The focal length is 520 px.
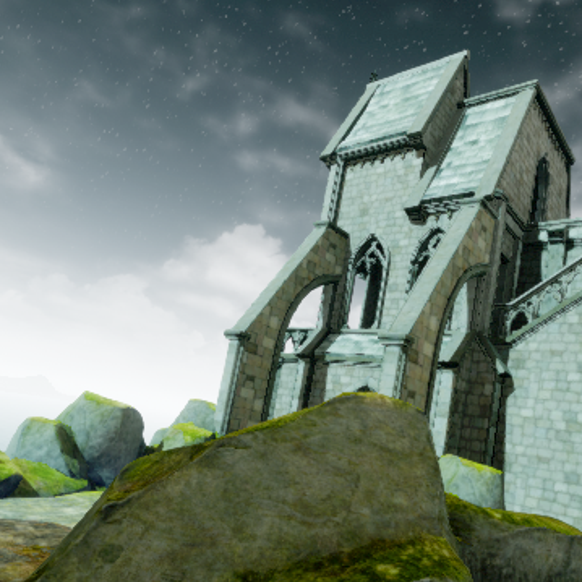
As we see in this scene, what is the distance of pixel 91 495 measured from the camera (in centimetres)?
1366

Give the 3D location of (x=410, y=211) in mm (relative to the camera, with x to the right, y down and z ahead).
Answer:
(5017, -3148, 21685)

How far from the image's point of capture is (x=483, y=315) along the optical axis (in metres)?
18.4

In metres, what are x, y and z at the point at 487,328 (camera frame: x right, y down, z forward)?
(7.22, 1.39, 18.39)

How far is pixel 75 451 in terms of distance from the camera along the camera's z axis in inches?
601

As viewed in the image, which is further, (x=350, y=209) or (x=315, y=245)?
(x=350, y=209)

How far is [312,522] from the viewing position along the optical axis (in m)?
5.68

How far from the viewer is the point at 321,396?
21.3 metres

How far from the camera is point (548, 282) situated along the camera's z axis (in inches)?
697

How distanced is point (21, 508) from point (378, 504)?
8.65 metres

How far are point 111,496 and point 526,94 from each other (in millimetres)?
23142

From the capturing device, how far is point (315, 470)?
6.18 m

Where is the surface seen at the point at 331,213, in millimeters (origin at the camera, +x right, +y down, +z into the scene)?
(2017, -3484, 25048)

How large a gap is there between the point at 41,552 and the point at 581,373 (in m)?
15.8

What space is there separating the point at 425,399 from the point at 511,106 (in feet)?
47.4

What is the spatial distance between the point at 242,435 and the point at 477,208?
14.6m

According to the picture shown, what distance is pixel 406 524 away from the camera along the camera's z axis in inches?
230

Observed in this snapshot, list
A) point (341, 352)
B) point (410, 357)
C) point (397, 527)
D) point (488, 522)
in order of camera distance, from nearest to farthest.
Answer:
point (397, 527)
point (488, 522)
point (410, 357)
point (341, 352)

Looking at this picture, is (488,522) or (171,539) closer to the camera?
(171,539)

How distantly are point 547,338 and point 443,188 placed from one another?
7419mm

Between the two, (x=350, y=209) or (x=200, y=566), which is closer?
(x=200, y=566)

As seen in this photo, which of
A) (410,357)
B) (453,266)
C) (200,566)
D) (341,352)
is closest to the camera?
(200,566)

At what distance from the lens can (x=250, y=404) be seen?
19442mm
